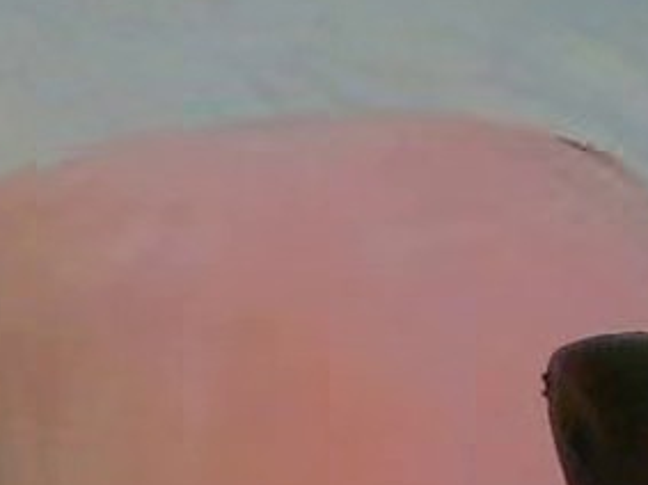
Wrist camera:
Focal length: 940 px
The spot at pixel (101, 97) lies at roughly 54 cm from the camera.
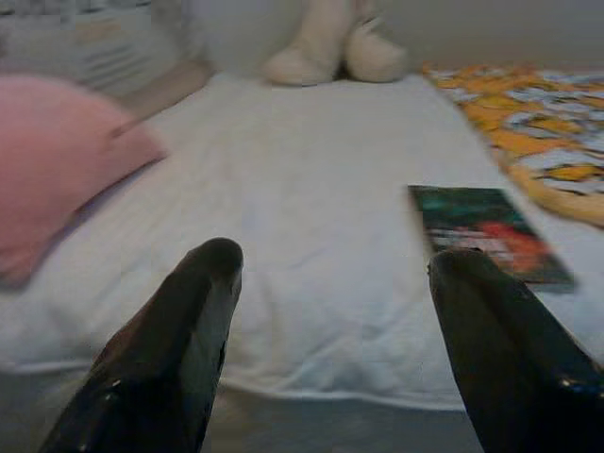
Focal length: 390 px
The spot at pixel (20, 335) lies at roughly 43 cm from the camera.
